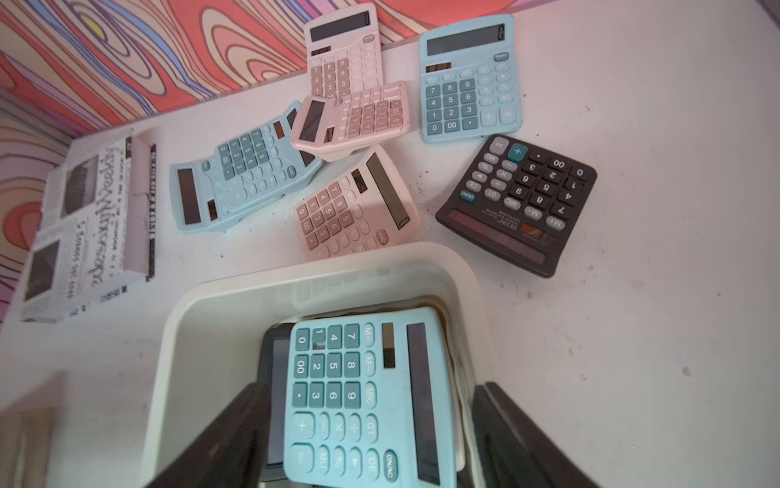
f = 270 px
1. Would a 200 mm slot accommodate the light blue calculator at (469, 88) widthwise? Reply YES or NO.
YES
